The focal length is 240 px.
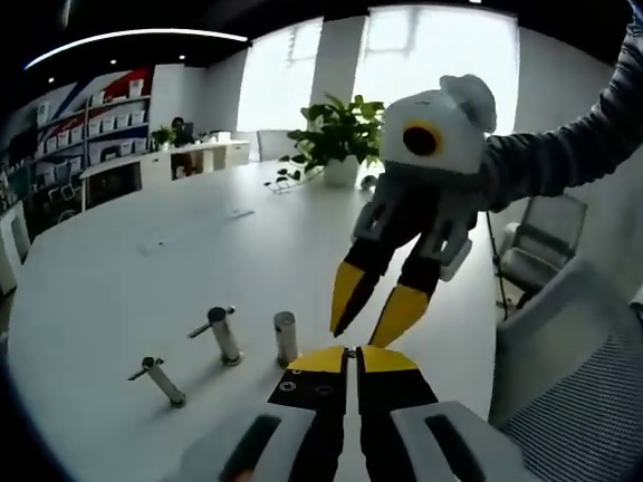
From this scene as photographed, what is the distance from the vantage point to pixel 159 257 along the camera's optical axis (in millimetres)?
371

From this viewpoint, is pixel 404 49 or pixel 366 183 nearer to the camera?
pixel 366 183

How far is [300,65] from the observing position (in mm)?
2826

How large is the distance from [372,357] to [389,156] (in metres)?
0.133

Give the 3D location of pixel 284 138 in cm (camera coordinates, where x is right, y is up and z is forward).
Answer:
(-31.2, 81.1, 175.4)

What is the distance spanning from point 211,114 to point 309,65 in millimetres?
2833

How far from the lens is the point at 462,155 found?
0.395ft

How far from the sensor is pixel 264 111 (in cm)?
350.1

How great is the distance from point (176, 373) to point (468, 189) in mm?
314

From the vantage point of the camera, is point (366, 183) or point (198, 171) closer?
point (366, 183)

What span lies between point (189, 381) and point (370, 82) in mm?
3024

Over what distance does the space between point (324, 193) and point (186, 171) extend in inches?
147.36

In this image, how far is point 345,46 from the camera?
2208 millimetres

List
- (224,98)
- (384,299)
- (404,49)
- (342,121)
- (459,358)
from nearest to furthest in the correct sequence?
(459,358) → (384,299) → (342,121) → (404,49) → (224,98)

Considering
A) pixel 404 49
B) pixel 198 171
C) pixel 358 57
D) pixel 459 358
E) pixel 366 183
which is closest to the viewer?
pixel 459 358

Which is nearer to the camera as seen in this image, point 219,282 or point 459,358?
point 459,358

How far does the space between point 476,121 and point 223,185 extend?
861 millimetres

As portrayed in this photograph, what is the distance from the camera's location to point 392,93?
2225mm

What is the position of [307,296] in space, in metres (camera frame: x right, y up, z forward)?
(-0.020, -0.076, 0.323)

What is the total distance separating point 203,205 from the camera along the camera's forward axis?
24.35 inches

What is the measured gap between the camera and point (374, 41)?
207.3 cm

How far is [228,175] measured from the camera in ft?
3.209

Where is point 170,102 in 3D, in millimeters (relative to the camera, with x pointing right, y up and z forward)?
(-3402, 2989, 3722)
